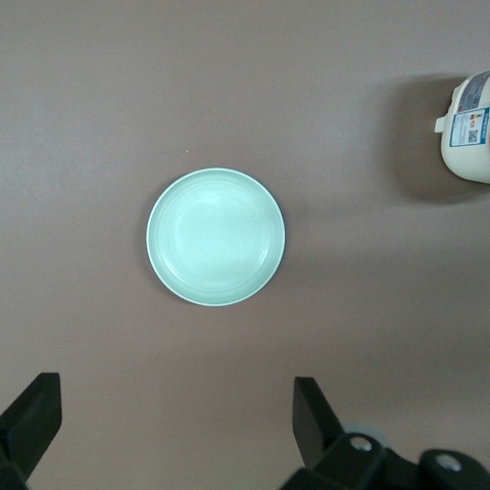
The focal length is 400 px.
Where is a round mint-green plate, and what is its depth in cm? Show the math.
Location: (216, 238)
Endpoints: (146, 230), (285, 244)
Apparent size = sqrt((285 - 146)^2 + (244 - 230)^2) = 140 px
Actual size ≈ 18.8 cm
Depth = focal length * actual size / apparent size = 400 * 18.8 / 140 = 53.7 cm
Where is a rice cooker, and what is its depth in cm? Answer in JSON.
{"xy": [485, 127], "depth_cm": 43.5}
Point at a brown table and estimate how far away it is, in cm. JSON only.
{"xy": [27, 153], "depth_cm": 52.2}
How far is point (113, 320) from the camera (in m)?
0.568
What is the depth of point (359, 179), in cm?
53.6
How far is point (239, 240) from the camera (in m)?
0.547
